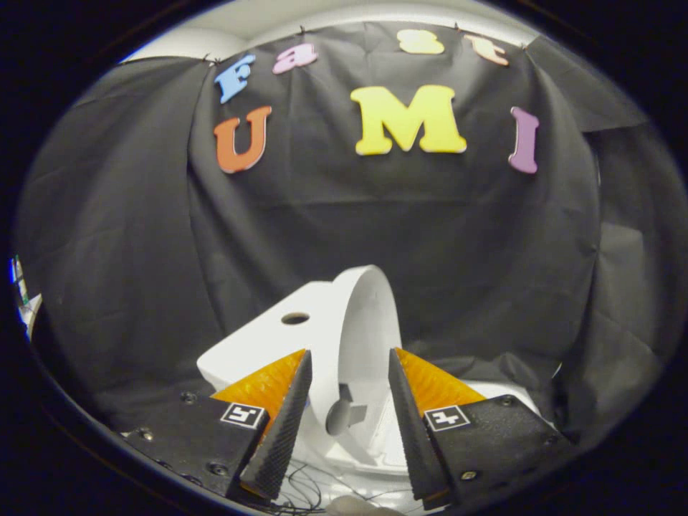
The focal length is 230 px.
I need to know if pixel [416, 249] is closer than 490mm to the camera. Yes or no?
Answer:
No
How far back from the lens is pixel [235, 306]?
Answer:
~1087mm
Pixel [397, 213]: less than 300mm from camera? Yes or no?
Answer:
No
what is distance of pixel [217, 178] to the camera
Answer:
~899mm
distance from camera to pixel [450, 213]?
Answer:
~789mm
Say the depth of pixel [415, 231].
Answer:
~846mm
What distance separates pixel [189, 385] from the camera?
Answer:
~744mm
